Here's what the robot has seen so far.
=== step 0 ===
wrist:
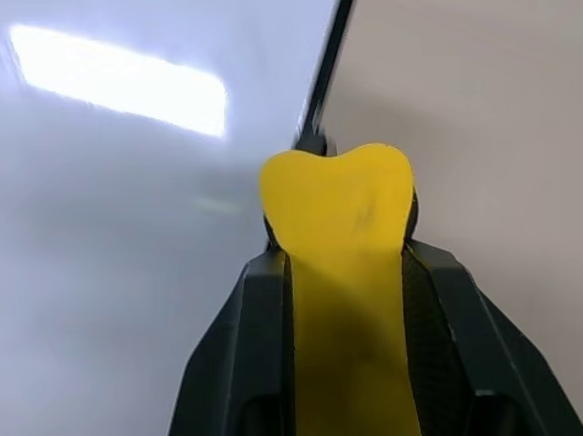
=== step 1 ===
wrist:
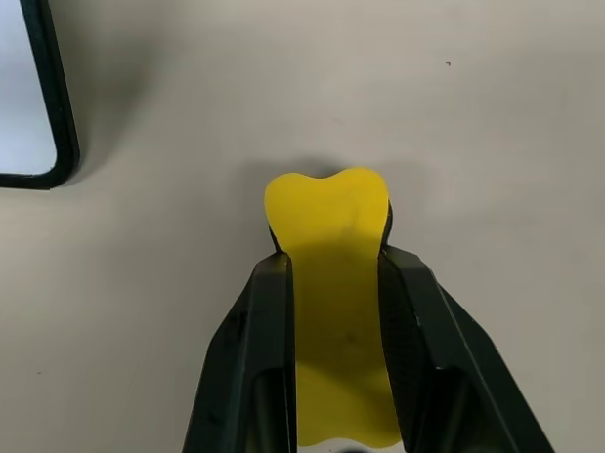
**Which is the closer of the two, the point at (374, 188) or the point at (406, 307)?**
the point at (406, 307)

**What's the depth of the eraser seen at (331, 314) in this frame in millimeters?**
about 90 mm

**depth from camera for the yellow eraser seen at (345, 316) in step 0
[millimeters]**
about 94 mm

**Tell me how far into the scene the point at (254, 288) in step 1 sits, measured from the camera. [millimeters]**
about 74 mm

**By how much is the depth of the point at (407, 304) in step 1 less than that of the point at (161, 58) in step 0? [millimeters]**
84 mm

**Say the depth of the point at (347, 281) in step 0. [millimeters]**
about 94 mm

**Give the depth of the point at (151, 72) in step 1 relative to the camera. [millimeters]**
about 103 mm

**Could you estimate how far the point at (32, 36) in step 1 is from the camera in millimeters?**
about 86 mm

